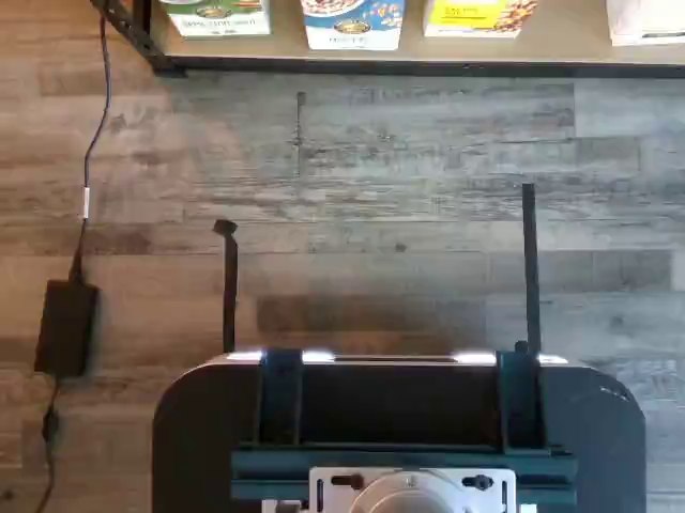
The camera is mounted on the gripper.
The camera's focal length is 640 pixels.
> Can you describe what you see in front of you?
I'm looking down at a wood-look floor, with the bottom part of a shelf holding several boxes along the top of the view. A black power adapter with a cord lies on the left. Dark equipment with a silver-colored plate fills the lower part of the view.
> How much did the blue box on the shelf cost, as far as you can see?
I can't tell its price.
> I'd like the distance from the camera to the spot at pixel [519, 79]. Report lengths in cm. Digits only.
98.9
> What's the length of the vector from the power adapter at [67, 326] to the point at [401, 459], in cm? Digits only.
63.1
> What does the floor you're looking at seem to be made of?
It seems to be made of wood or wood-look planks.
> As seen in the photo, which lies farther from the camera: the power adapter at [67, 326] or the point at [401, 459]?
power adapter
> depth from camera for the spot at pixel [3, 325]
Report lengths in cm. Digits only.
100.3
